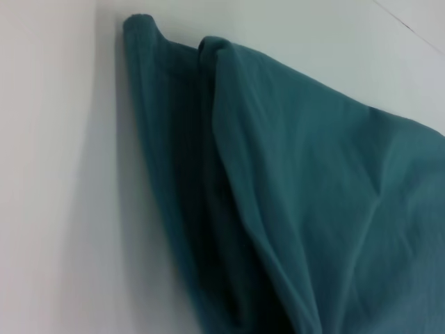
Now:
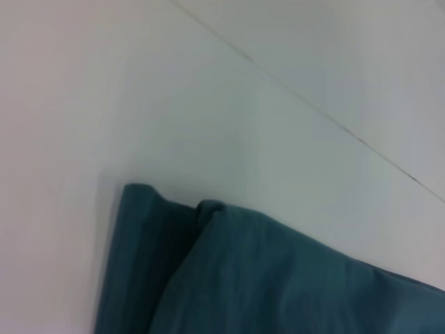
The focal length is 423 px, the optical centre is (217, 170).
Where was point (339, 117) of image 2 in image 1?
out of view
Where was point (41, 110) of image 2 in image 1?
out of view
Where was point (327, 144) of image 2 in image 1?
out of view
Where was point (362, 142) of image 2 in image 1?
out of view
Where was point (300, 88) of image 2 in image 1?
out of view
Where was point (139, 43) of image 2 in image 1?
out of view
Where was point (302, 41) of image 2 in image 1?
out of view
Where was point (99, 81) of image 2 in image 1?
out of view
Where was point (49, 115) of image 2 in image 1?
out of view
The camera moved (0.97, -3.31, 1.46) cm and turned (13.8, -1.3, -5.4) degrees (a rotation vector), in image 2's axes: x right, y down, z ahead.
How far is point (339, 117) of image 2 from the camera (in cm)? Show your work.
In image 1: out of view, so can't triangulate
Estimated depth ≈ 44.4 cm
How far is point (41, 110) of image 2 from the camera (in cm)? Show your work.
In image 1: out of view, so can't triangulate
Estimated depth ≈ 22.3 cm
